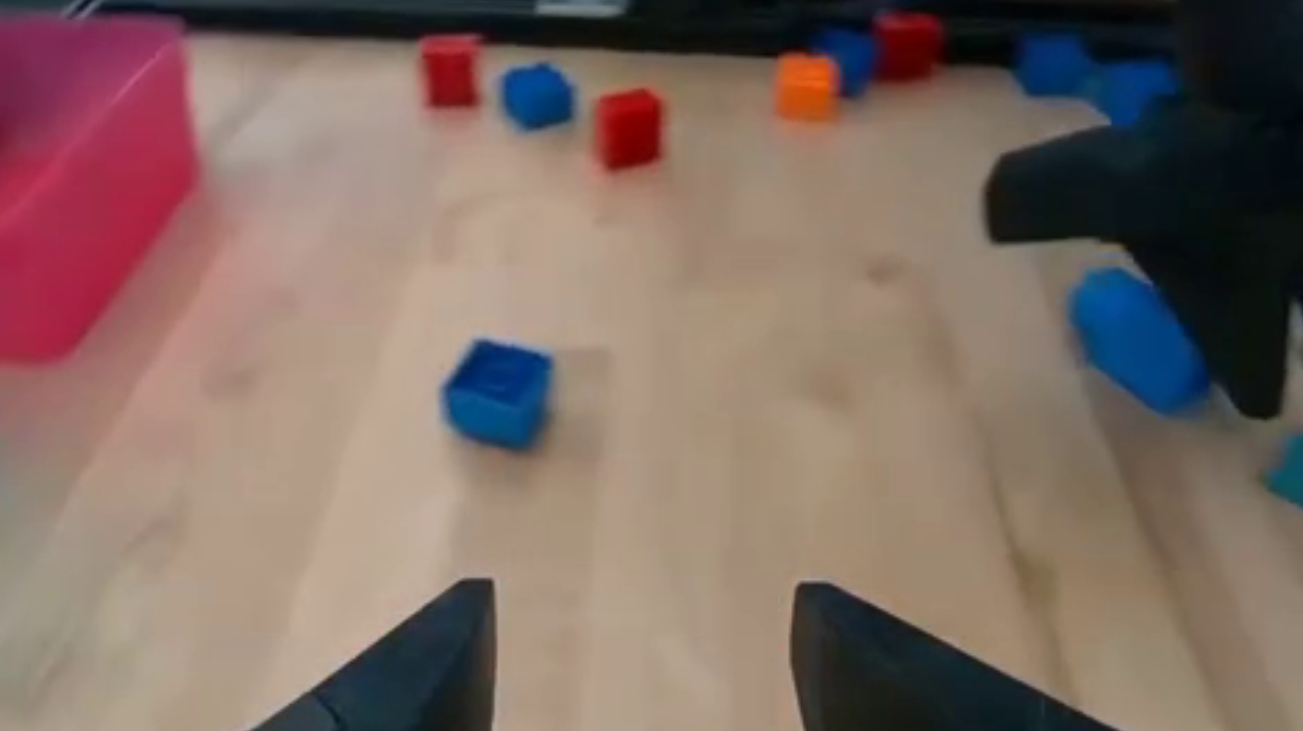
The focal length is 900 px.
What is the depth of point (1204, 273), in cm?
27.6
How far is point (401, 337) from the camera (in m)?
0.38
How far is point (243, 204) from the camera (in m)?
0.45
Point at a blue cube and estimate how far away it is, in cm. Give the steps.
Pixel: (495, 390)
Endpoints: (444, 383), (548, 404)
Span in pixels = √((548 − 444)² + (404 − 383)²) = 106 px
True span ≈ 3.9 cm
Depth = focal length × true span ÷ span in pixels = 900 × 3.9 ÷ 106 = 33.1 cm
